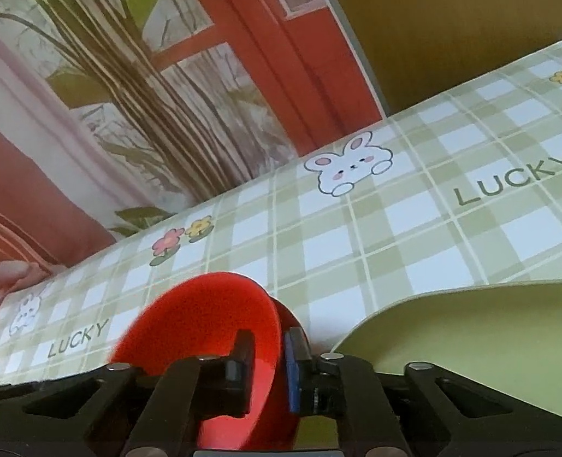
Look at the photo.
What is the Euclidean distance between the green plate at (532,352) and the spot at (72,284), in inches?
=> 19.5 in
Is the separation between the green plate at (532,352) and the camera under 13 in? Answer yes or no.
=> yes
Estimate how far from the lens the spot at (473,165) is. [inches]
=> 11.0 in
